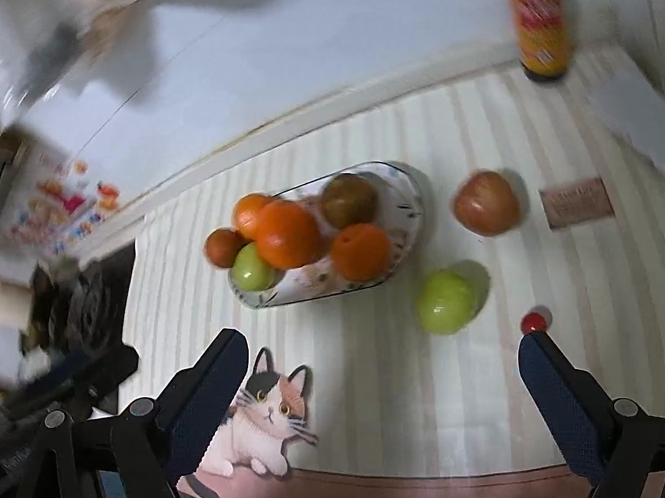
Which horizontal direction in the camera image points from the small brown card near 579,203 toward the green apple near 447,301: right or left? left
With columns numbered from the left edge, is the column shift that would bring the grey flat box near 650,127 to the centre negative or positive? negative
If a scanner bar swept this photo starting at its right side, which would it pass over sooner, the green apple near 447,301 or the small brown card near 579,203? the small brown card
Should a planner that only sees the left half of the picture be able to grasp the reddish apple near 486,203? no
